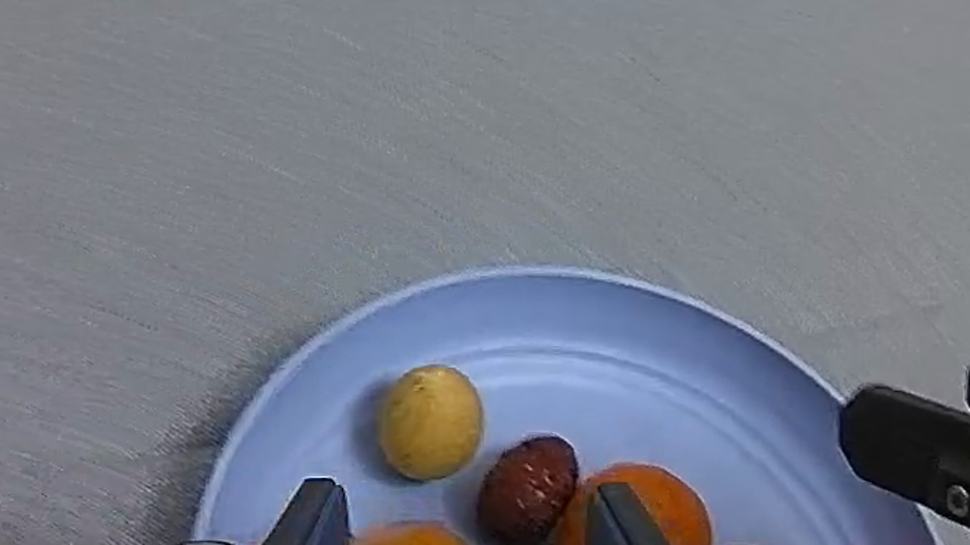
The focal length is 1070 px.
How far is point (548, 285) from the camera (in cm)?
29.5
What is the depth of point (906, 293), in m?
0.37
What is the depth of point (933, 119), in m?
0.45
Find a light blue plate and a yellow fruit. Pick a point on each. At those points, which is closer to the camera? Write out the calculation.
Light blue plate: pixel (620, 366), depth ≈ 30.1 cm
Yellow fruit: pixel (429, 418), depth ≈ 25.7 cm
Compare the depths: 25.7 < 30.1
Closer: yellow fruit
